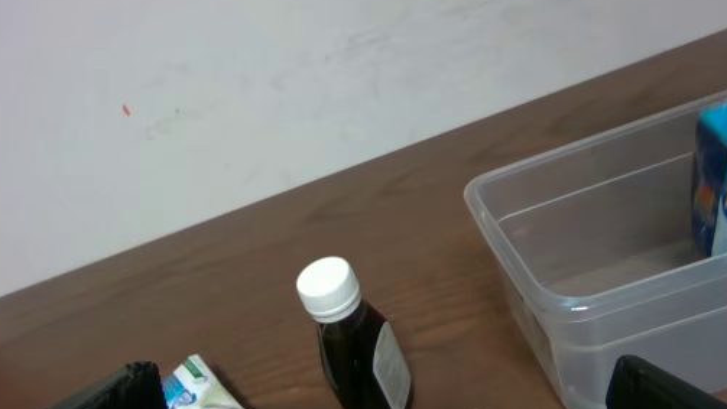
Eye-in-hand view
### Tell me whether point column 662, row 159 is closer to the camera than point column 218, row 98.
yes

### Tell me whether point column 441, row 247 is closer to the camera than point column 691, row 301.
no

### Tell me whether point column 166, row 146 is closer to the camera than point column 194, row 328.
no

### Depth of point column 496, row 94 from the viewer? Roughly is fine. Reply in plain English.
The estimated depth of point column 496, row 94 from the camera is 60 cm.

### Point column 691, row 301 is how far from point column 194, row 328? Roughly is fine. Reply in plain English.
The distance from point column 194, row 328 to point column 691, row 301 is 39 cm.

